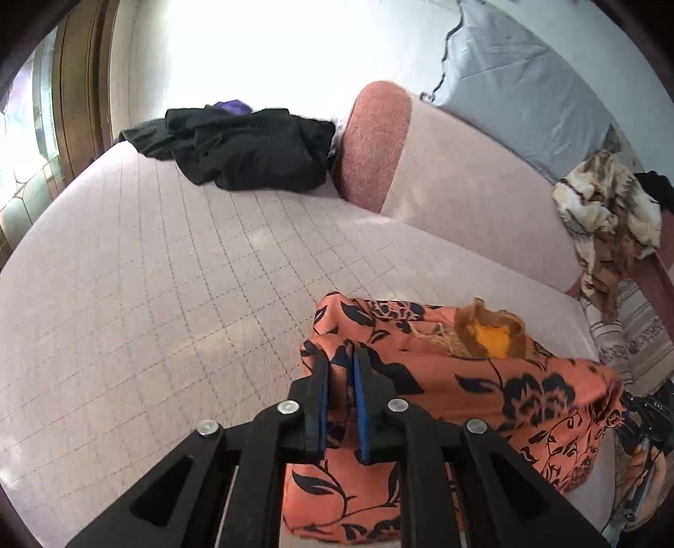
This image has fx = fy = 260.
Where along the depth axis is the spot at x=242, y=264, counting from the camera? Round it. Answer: 0.28m
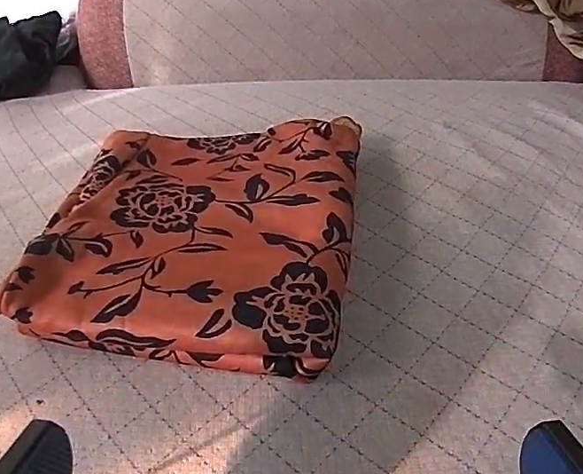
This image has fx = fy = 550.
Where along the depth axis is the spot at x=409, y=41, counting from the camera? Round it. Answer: 0.72m
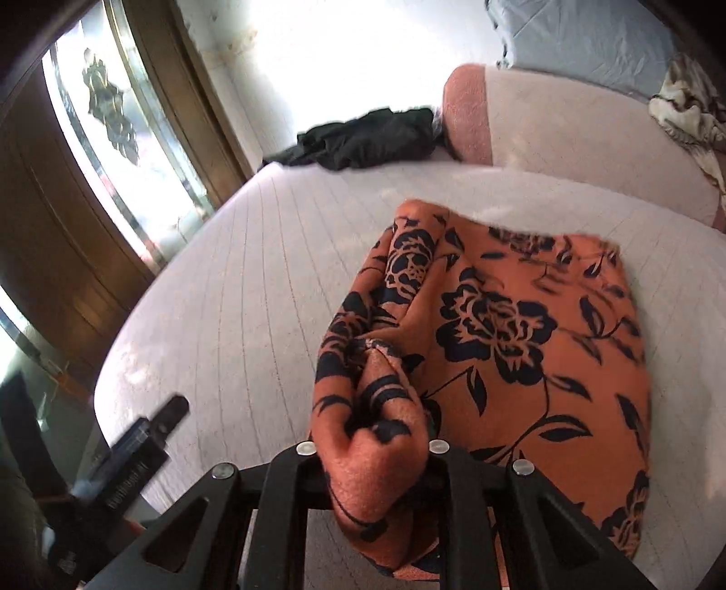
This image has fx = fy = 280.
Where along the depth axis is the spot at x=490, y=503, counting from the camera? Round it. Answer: 0.07m
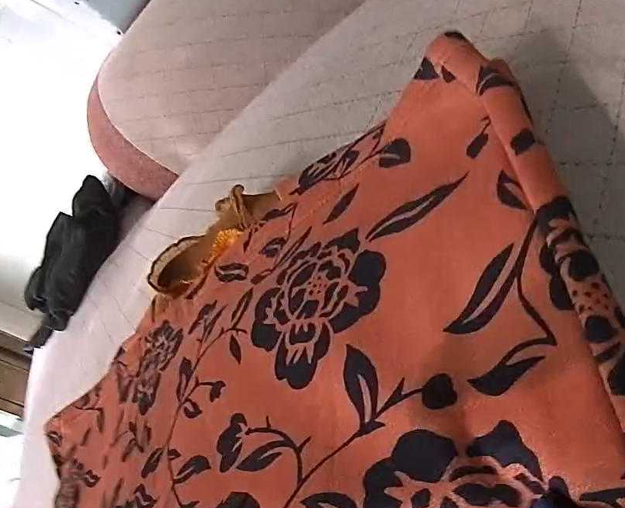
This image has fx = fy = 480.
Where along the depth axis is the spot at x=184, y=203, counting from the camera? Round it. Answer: 0.53m
